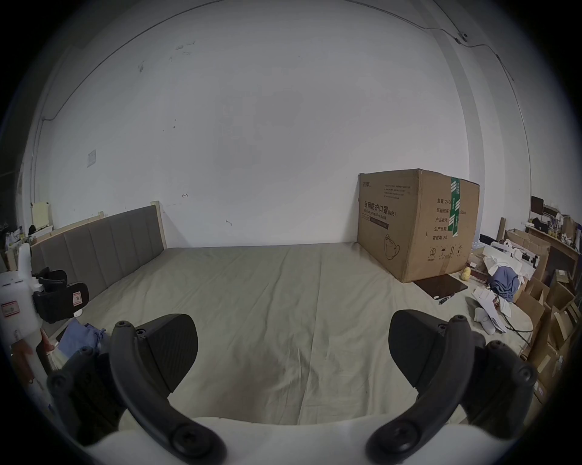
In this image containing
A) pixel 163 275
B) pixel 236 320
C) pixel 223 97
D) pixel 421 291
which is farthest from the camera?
pixel 223 97

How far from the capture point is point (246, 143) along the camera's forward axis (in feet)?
3.385

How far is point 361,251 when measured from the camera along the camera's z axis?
1.036m

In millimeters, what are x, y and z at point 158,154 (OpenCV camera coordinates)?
(-1020, -611, 991)

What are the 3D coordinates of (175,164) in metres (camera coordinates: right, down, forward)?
(-0.847, -0.504, 1.030)

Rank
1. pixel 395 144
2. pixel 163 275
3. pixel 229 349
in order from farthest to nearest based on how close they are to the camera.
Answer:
pixel 395 144
pixel 163 275
pixel 229 349

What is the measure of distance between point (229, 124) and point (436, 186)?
4.097ft

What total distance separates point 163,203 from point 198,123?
2.179 ft

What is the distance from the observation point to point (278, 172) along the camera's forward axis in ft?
3.594

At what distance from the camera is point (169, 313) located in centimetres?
47.7

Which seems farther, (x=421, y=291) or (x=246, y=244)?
(x=246, y=244)

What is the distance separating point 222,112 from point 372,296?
1.392 meters

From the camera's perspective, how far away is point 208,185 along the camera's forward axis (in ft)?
3.583

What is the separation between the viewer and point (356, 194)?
1.156 m

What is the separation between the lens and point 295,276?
2.490ft

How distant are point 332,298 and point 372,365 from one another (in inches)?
11.94

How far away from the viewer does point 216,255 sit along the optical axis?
3.348ft

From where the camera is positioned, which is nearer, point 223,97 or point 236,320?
point 236,320

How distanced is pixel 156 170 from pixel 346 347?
156.5 centimetres

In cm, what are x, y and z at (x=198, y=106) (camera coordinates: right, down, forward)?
(-67.7, -92.6, 92.1)

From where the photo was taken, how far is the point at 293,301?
1.923 feet

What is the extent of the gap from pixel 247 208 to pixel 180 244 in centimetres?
63.2

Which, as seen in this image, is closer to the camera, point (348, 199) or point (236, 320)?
point (236, 320)
